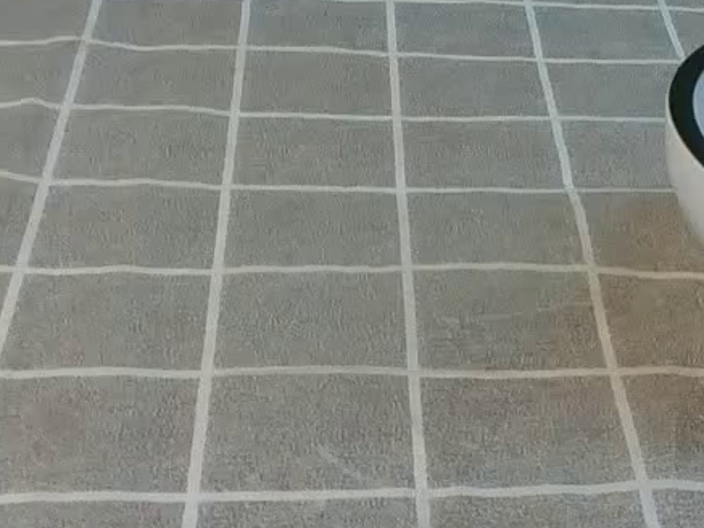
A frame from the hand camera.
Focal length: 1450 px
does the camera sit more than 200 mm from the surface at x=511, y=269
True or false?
True.
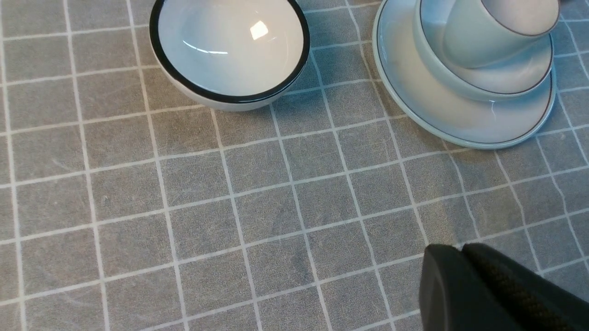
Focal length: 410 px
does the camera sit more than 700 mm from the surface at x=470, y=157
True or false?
False.
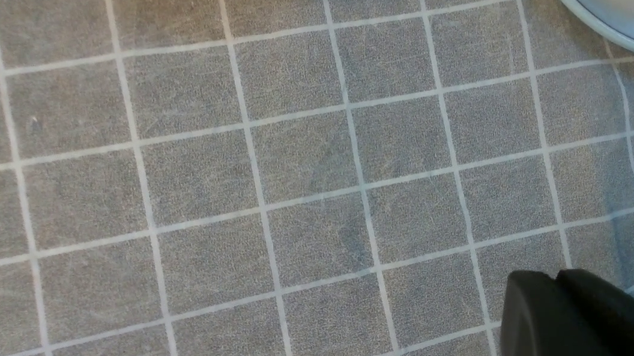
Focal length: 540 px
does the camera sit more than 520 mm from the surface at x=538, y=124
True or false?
False.
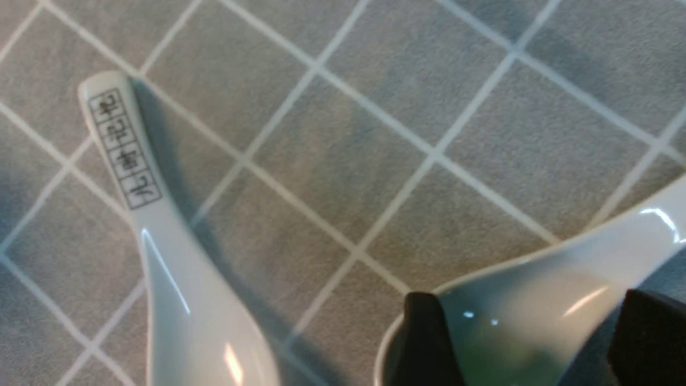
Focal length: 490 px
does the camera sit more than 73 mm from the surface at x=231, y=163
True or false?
True.
